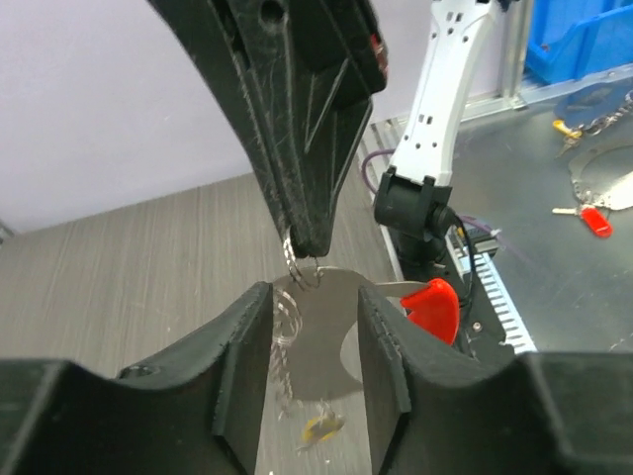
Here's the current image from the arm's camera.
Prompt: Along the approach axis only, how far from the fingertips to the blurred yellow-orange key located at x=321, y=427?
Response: 6.1 centimeters

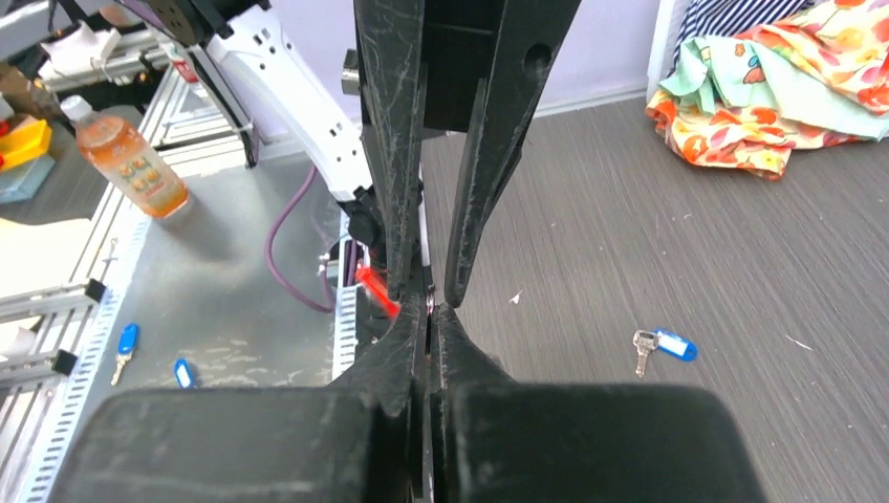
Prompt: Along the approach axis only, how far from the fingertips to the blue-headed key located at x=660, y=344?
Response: 15.6 centimeters

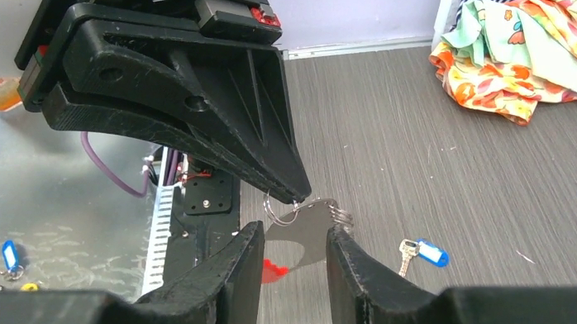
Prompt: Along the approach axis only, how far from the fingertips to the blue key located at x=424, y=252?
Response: 15.4 centimeters

